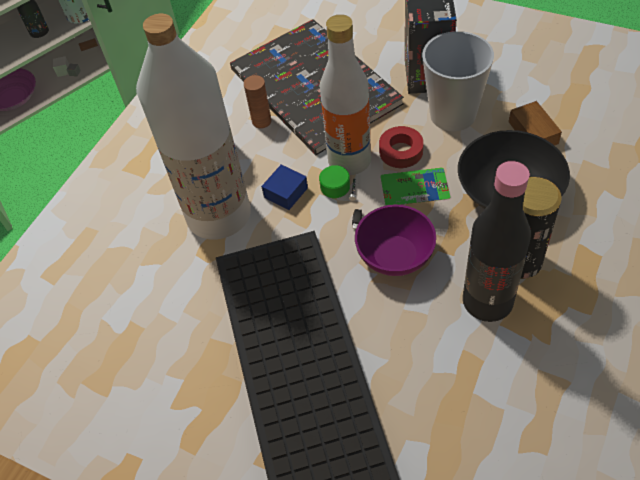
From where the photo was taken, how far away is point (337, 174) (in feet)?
3.244

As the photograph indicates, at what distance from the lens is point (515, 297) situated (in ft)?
2.818

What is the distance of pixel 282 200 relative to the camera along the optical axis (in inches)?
38.58

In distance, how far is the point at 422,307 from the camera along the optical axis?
88.9cm

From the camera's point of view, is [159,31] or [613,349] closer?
[159,31]

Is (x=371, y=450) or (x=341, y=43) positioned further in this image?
(x=341, y=43)

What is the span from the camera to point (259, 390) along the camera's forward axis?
0.827 metres

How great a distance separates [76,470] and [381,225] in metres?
0.453

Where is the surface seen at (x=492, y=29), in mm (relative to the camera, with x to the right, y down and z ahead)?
(268, -327, 1162)

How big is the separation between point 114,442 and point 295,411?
0.203 m

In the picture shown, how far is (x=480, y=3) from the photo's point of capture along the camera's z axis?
3.938 feet

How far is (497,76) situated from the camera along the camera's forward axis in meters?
1.102

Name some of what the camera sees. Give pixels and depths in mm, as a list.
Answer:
- bottle [345, 100]: 903 mm
- cylinder [334, 181]: 982 mm

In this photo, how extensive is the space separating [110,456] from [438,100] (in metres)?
0.602

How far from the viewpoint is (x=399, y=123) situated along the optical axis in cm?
106.4

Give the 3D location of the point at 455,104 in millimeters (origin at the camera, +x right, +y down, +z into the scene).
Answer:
(180, -180, 995)

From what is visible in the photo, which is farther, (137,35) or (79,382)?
(137,35)

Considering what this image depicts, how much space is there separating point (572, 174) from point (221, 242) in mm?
469
